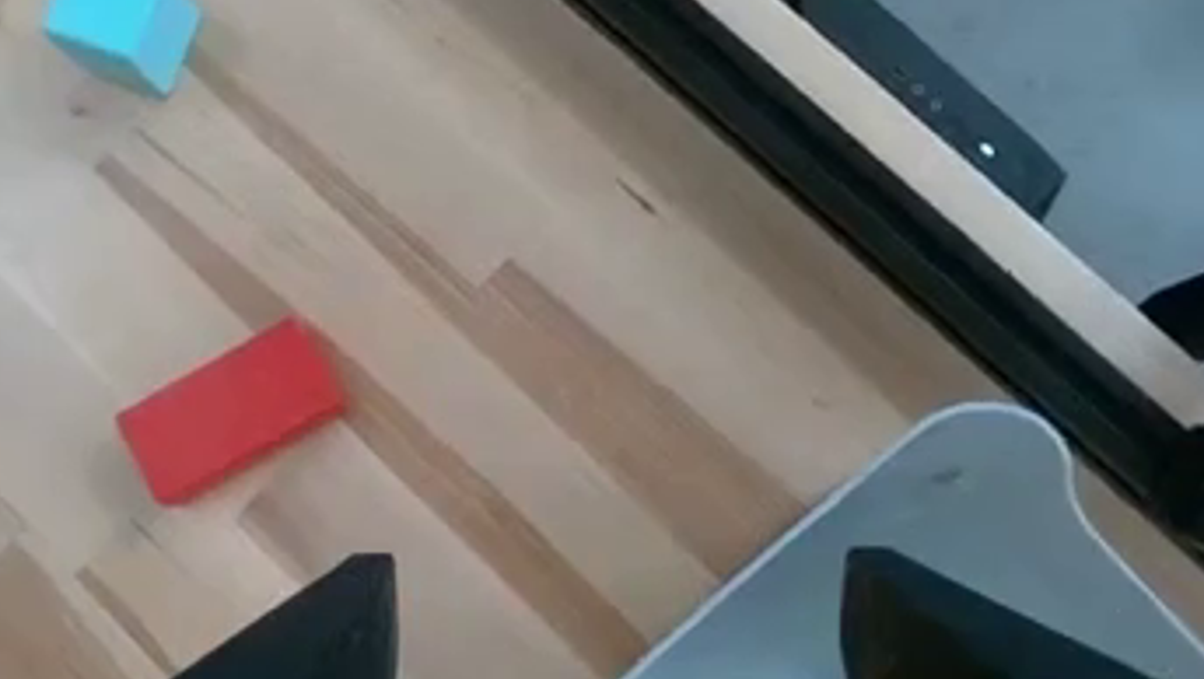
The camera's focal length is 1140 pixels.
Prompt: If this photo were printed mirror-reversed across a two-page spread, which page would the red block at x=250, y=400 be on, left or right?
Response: Right.

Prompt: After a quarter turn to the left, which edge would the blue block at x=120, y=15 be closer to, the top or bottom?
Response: Bottom.

